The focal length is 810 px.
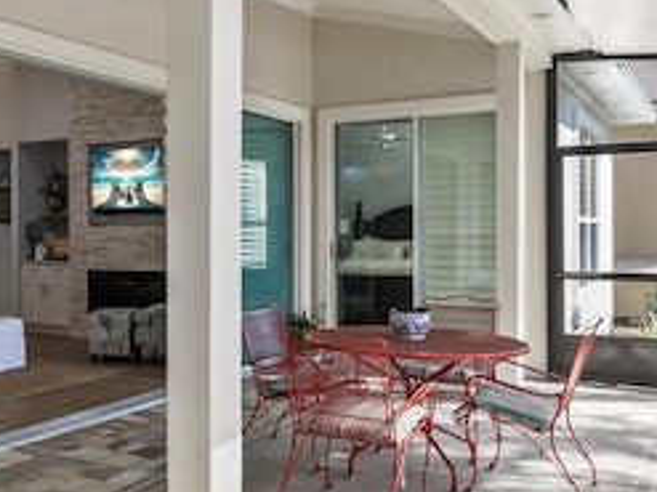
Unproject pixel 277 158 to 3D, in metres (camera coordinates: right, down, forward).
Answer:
(-0.50, -0.82, 7.52)

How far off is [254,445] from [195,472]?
2.56 meters

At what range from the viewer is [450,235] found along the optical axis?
7.32 m

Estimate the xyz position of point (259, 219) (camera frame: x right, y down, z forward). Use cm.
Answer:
(-66, -24, 735)

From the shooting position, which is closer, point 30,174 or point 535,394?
point 535,394

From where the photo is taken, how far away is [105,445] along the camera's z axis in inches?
186

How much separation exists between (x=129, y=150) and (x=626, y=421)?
5840 millimetres

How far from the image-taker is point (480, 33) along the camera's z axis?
21.1ft

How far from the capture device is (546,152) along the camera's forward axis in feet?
23.9

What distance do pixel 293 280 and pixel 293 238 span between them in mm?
392

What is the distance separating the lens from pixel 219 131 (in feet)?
7.91

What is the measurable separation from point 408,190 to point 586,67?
1.84m

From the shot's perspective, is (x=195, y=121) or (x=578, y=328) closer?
(x=195, y=121)

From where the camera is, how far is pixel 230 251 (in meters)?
2.46

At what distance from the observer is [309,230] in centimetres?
755

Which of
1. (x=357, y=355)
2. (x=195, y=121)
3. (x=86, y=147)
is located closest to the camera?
(x=195, y=121)

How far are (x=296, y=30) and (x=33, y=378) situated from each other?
390 cm

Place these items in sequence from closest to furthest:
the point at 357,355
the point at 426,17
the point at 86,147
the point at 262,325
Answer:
1. the point at 357,355
2. the point at 262,325
3. the point at 426,17
4. the point at 86,147

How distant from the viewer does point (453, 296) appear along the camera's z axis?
23.9 feet

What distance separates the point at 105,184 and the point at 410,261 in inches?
150

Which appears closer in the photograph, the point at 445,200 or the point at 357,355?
the point at 357,355

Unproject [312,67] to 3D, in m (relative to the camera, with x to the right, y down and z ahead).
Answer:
(-0.18, -1.68, 7.62)

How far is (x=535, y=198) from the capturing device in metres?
7.26
